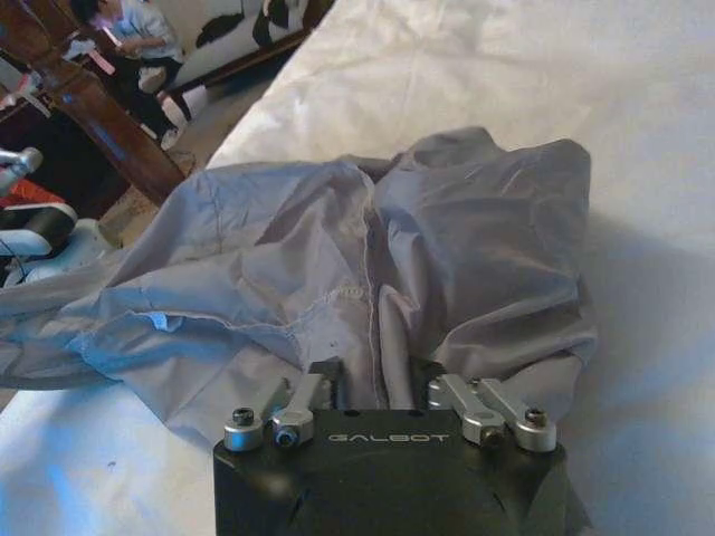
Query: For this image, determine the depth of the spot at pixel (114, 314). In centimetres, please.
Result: 41.9
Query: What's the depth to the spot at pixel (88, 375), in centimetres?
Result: 43.5
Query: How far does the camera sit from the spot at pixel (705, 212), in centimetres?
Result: 29.3
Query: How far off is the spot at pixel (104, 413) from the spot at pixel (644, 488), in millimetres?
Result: 434
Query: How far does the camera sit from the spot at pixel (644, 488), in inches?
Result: 8.3
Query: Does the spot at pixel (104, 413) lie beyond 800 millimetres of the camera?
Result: no
